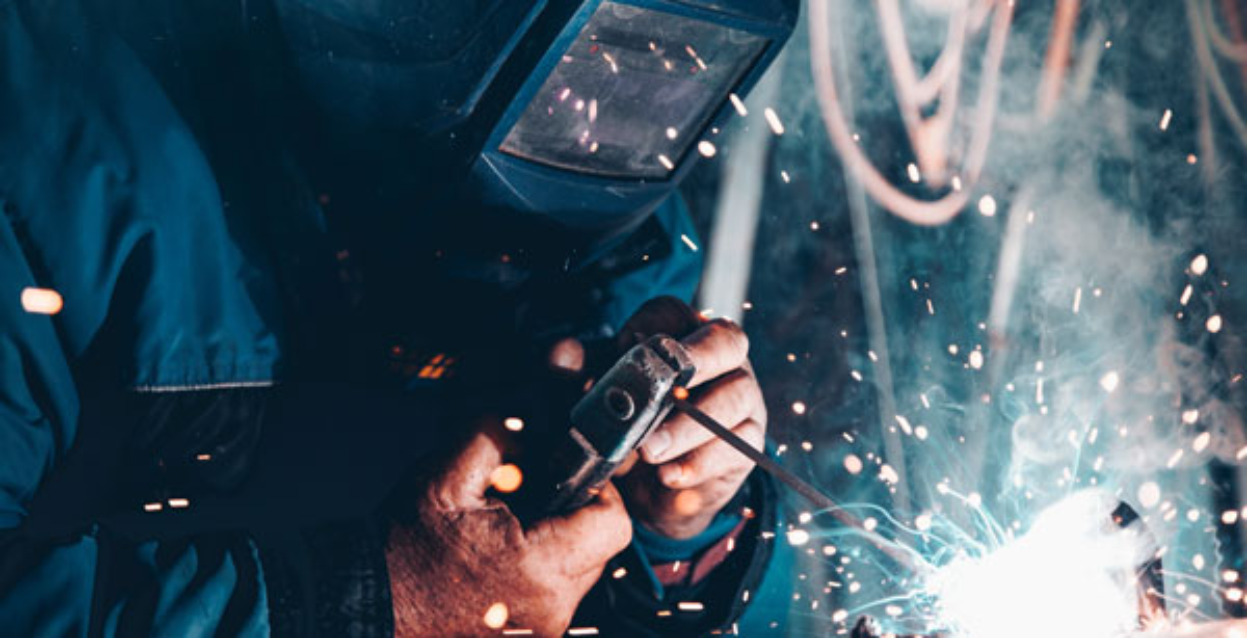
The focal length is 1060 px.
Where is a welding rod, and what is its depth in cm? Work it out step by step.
Position in the image: (801, 487)
Opposite edges: (672, 397), (925, 570)
Span in the image = √((925 − 672)² + (570 − 397)²) = 306 px
Real span ≈ 16.0 cm
Depth = focal length × real span ÷ span in the image = 1060 × 16.0 ÷ 306 = 55.4 cm
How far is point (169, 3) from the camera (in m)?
0.538
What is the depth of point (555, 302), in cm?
70.9
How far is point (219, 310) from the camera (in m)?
0.523
